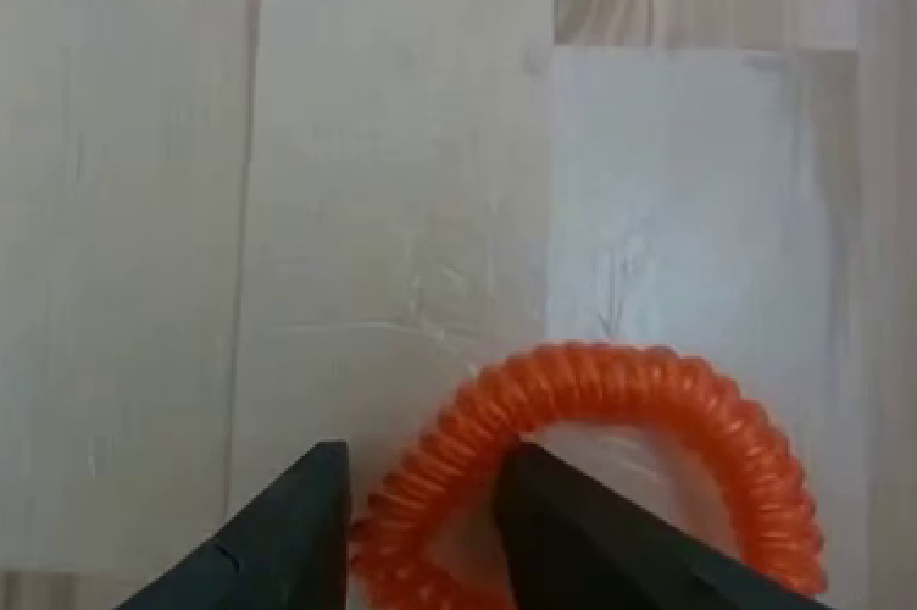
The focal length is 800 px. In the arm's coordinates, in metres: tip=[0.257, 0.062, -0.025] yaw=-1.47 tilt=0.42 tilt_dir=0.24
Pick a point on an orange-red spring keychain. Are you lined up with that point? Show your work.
Orange-red spring keychain: pixel (632, 384)
Where the gripper would land: (429, 469)
Offset right in the image ≈ 0.022 m
Offset up in the image ≈ 0.012 m
Image right, in the arm's axes = (cos(yaw), sin(yaw)) = (cos(-1.47), sin(-1.47)) = (0.101, -0.995)
Image up, in the arm's axes = (-sin(yaw), cos(yaw)) = (0.995, 0.101)
Move = offset right × image right + offset up × image up = 0.022 × (0.101, -0.995) + 0.012 × (0.995, 0.101) = (0.014, -0.021) m
Target = tip + move = (0.257, 0.062) + (0.014, -0.021) = (0.271, 0.041) m
Length of the move = √(0.014² + (-0.021)²) = 0.025 m
Lined up (within 0.02 m)? 0.025 ≥ 0.02, so no
